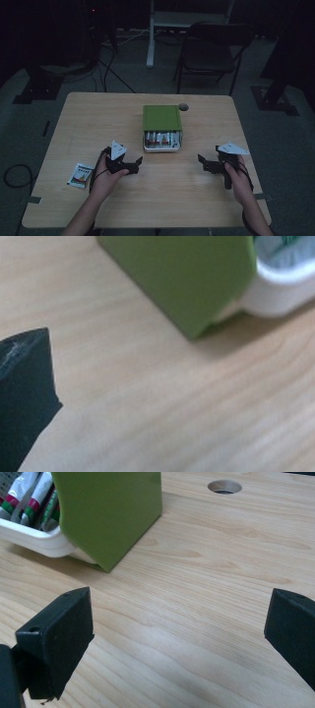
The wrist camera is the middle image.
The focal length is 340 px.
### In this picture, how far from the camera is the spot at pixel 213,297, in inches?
5.7 inches.

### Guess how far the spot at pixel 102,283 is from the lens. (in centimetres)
21.3 centimetres.

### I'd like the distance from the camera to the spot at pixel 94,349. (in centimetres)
17.9 centimetres.

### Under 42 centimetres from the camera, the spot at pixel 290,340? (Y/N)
Y.

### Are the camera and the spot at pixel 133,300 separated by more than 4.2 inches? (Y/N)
Y.

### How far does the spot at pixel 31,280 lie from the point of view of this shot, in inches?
8.4 inches.

